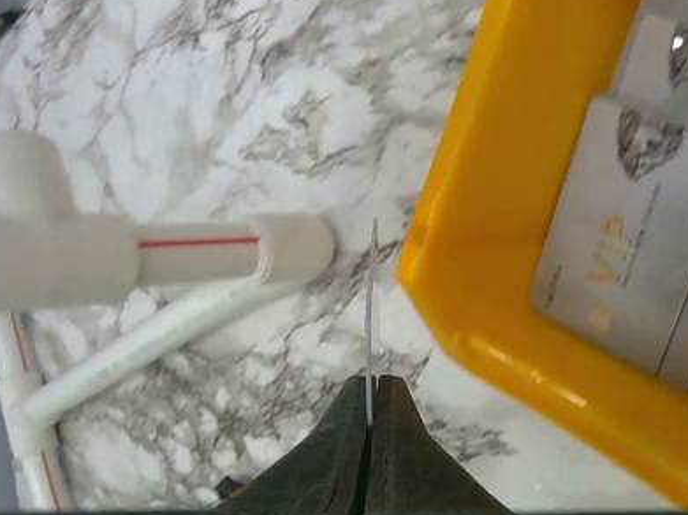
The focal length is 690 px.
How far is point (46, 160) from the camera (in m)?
0.24
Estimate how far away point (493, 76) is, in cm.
19.8
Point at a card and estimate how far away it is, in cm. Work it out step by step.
Position in the image: (650, 180)
Opposite edges: (590, 338), (669, 122)
Size in the image = √((669 − 590)² + (338 − 122)²) = 230 px
Real size ≈ 8.0 cm
Distance from the camera = focal length × real size ÷ size in the image = 690 × 8.0 ÷ 230 = 24.0 cm
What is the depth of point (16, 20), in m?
0.55
